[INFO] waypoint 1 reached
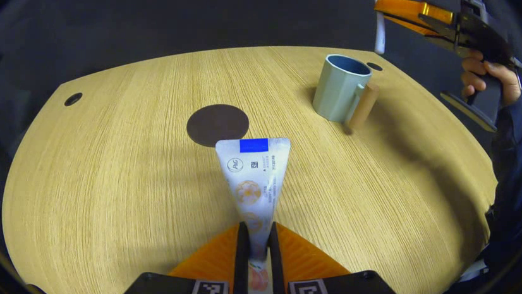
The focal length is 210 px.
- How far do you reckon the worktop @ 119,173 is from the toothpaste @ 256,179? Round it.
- Best guess: 26 centimeters.
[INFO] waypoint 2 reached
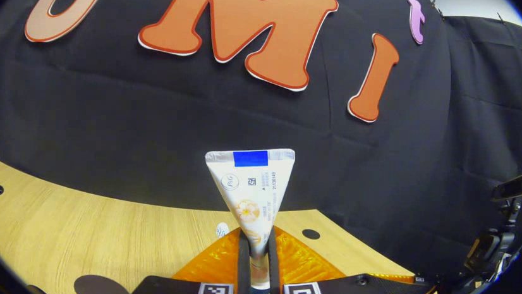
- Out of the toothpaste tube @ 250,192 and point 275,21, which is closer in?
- The toothpaste tube @ 250,192, by the look of it.
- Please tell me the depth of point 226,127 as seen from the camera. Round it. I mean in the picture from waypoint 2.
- Roughly 40 centimeters.
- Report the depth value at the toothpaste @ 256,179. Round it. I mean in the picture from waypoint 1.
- Close to 12 centimeters.
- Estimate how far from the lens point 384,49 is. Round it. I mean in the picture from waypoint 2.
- Somewhere near 45 centimeters.
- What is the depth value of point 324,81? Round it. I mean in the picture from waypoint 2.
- Roughly 43 centimeters.
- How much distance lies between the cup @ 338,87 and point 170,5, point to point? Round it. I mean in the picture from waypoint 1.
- 47 centimeters or so.
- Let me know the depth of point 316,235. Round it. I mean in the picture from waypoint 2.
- Somewhere near 52 centimeters.
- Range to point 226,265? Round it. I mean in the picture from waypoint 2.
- Roughly 9 centimeters from the viewpoint.
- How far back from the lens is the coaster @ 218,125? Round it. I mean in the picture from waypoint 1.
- 34 centimeters from the camera.
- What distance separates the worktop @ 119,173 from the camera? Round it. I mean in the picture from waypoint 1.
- That's 26 centimeters.
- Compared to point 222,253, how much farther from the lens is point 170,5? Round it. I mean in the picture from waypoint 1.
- 25 centimeters.
